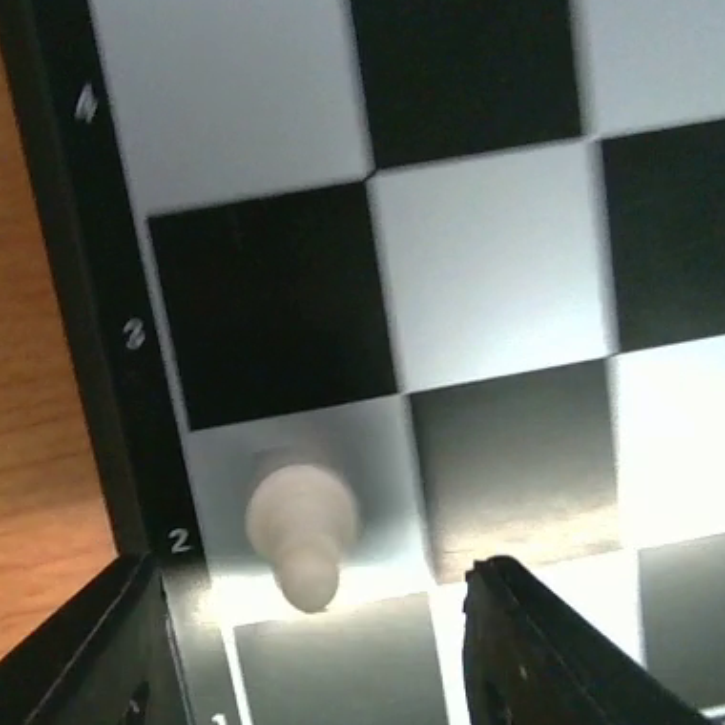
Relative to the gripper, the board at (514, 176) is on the right.
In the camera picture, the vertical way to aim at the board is up.
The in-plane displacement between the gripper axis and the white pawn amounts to 0.1 inches to the left and 0.2 inches up.
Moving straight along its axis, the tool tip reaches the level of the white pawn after 0.5 inches.
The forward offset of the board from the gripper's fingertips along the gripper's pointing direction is 1.3 inches.
